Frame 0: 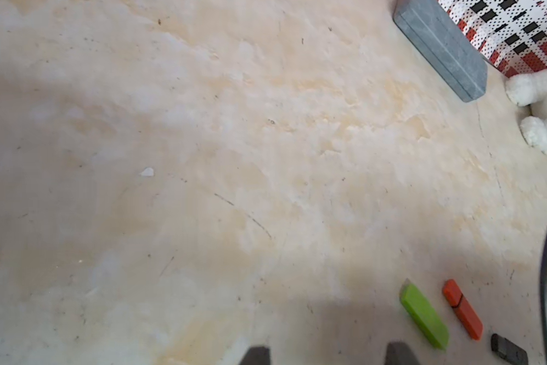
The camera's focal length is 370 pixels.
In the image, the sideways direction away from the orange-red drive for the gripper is left.
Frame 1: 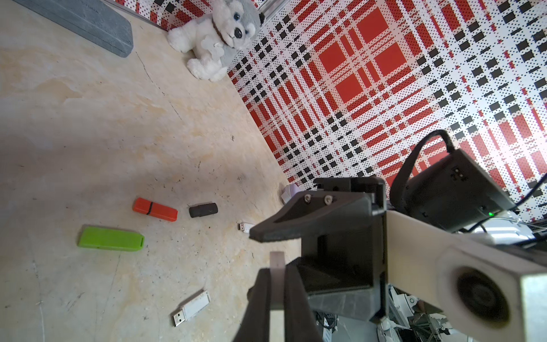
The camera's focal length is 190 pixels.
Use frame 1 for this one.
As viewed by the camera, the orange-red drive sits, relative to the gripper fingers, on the left.
